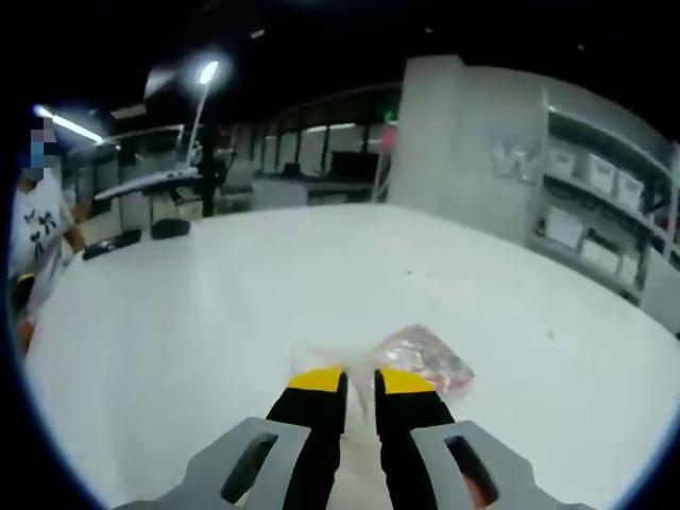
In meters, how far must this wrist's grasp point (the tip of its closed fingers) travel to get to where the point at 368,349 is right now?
0.057

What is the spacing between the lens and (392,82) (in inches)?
101.19

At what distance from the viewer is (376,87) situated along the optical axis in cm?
273.9

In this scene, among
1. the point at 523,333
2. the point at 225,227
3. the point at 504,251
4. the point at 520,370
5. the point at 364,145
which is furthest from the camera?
the point at 364,145

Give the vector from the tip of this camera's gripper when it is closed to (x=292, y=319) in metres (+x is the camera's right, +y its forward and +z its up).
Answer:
(-0.070, 0.078, 0.003)

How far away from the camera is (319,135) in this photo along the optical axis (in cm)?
354.4

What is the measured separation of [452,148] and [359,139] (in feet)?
5.655

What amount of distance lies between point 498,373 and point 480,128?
105.79 inches

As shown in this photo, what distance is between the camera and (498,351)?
0.606 ft

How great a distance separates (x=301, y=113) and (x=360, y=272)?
15.317 ft

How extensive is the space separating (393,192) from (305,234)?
7.662 ft

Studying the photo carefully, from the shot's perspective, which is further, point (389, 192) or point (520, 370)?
point (389, 192)

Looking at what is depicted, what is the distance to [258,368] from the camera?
0.145 meters

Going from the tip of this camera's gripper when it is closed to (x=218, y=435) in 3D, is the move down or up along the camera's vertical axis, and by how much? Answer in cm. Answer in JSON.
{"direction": "down", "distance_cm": 4.6}

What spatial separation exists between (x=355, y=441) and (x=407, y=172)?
2.658 m

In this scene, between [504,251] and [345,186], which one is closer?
[504,251]

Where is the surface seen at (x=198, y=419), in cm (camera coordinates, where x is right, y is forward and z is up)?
(-9.8, 9.1, -9.8)

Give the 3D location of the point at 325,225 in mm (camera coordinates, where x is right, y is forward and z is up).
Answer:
(-68, 534, 93)

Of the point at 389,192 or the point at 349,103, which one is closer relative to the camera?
the point at 389,192

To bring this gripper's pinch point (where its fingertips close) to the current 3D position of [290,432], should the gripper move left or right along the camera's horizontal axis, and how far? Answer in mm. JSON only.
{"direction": "left", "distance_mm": 30}

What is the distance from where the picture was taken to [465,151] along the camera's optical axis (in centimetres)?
206.4

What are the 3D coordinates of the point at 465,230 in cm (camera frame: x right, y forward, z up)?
(42.3, 77.1, 13.0)

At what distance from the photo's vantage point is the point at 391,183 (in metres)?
2.565

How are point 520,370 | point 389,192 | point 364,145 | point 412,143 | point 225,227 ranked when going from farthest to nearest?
1. point 364,145
2. point 389,192
3. point 412,143
4. point 225,227
5. point 520,370

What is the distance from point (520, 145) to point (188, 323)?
9.156 ft

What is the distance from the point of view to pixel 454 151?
2.042 m

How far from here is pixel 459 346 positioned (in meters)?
0.191
